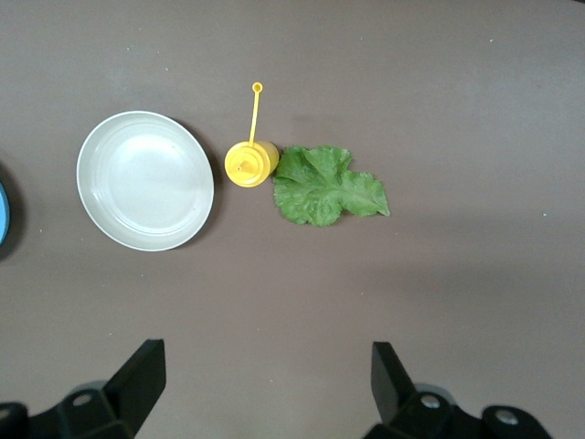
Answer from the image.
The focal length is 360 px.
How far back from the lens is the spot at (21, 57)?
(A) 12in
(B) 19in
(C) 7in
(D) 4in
B

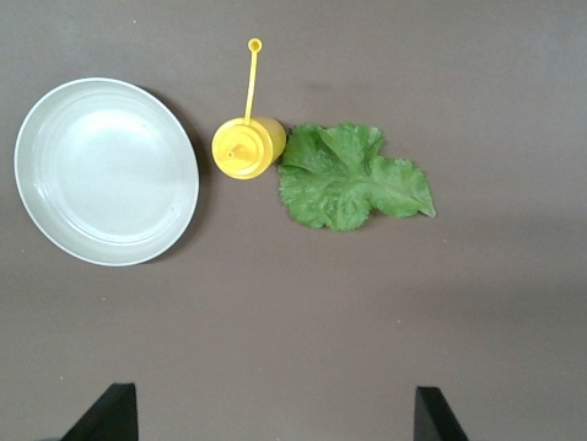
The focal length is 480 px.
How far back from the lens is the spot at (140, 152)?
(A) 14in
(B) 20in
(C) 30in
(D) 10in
B

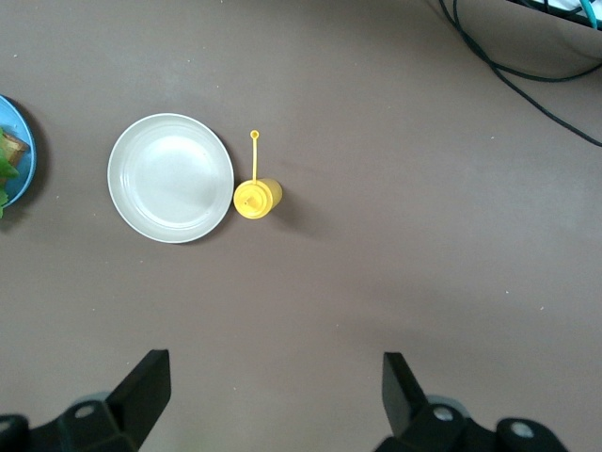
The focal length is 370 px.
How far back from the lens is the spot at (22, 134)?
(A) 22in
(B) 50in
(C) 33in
A

